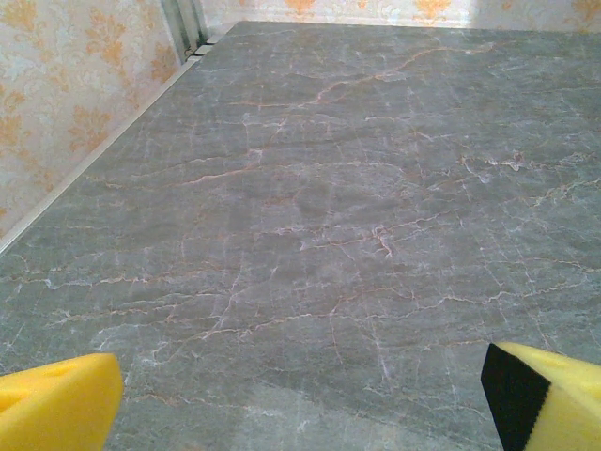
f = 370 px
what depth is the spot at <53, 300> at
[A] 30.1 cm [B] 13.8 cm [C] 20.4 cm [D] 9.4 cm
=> [C] 20.4 cm
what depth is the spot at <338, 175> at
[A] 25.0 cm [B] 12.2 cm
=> [A] 25.0 cm
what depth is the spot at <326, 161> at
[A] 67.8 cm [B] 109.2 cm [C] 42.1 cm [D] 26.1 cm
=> [D] 26.1 cm
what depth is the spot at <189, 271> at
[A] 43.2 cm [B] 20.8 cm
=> [B] 20.8 cm
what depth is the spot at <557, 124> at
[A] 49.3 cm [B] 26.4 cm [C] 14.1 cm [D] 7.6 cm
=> [B] 26.4 cm
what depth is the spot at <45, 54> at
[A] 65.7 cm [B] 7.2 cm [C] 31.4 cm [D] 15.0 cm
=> [C] 31.4 cm
